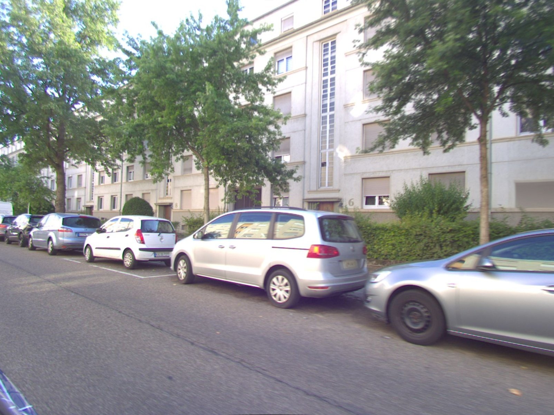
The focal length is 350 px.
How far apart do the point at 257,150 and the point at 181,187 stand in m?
18.2

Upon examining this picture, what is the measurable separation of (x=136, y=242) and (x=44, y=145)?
1863 cm

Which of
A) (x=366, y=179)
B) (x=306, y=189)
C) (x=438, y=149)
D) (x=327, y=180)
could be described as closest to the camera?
(x=438, y=149)

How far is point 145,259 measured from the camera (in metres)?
9.68

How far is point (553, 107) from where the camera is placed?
326 inches

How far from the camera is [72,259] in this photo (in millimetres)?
11833

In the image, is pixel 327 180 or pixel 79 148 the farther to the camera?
pixel 79 148

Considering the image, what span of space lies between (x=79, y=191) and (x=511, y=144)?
47.7m

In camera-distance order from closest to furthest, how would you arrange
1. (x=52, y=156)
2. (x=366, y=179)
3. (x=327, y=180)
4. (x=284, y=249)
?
(x=284, y=249) → (x=366, y=179) → (x=327, y=180) → (x=52, y=156)

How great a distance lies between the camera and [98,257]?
1075 cm

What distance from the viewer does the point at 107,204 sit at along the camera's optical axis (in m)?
40.1

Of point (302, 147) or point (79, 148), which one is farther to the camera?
point (79, 148)

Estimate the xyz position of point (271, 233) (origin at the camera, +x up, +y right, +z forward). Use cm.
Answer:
(-45, -9, 611)

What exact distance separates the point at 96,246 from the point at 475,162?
15783mm

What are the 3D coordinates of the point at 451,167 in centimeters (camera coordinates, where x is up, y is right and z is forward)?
(182, 823, 1640)

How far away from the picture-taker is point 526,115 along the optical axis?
9.09 meters

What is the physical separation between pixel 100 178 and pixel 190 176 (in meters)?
18.9

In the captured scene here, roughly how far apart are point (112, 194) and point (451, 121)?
125 feet

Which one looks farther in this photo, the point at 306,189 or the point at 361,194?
the point at 306,189

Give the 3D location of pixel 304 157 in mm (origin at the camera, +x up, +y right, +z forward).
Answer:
(3131, 1760, 22047)

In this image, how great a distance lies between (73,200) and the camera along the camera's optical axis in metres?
46.6

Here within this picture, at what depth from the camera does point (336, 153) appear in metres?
20.7

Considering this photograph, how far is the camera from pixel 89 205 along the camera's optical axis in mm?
43506
